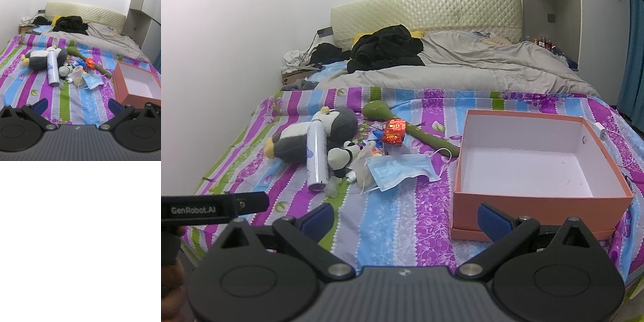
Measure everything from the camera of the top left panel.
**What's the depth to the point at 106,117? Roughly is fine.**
about 0.40 m

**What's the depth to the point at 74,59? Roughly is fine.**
about 0.70 m

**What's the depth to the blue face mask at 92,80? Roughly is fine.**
about 0.50 m

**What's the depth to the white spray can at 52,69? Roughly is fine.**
about 0.49 m

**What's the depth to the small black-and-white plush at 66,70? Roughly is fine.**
about 0.53 m

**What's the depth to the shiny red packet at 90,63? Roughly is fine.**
about 0.58 m

